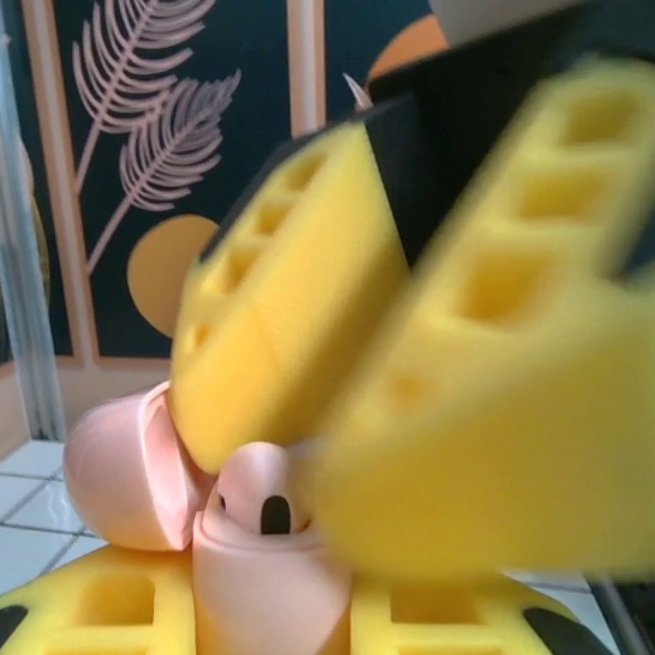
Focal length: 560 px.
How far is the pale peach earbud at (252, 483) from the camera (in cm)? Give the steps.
True span ≈ 1.2 cm
Opposite edges: (241, 447), (268, 535)
Apparent span = √((268 − 241)² + (535 − 447)²) = 92 px
Distance from the camera = focal length × true span ÷ apparent span = 560 × 1.2 ÷ 92 = 7.3 cm
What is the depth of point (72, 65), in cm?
72.9
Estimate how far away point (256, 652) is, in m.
0.061
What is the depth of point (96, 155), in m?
0.757
